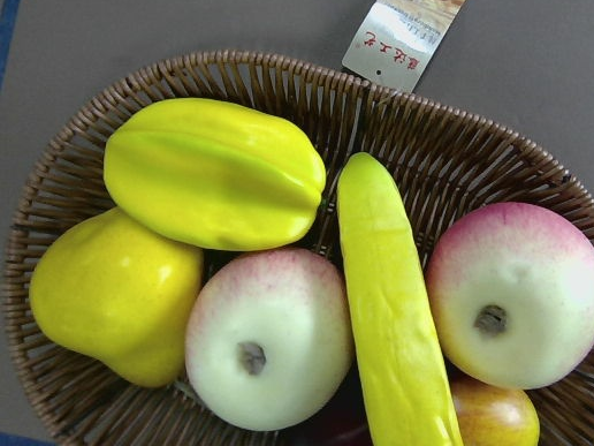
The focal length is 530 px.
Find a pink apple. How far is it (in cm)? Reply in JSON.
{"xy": [518, 284], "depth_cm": 21.4}
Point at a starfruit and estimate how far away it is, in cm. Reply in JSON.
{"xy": [215, 174], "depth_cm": 23.3}
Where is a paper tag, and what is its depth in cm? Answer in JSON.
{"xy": [403, 30], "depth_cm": 29.2}
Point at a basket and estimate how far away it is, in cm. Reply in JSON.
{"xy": [454, 163], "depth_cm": 27.8}
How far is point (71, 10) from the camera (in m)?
0.31
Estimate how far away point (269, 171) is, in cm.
23.4
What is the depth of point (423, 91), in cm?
30.0
